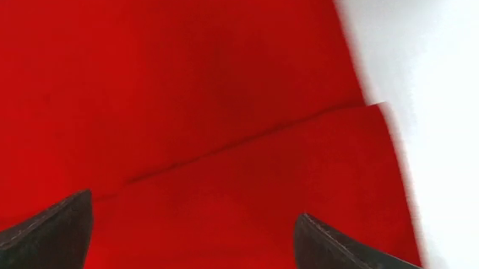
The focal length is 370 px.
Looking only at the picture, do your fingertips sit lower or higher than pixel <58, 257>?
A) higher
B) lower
A

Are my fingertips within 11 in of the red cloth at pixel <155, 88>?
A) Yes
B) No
A

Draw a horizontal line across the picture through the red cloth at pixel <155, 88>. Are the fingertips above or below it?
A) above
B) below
B

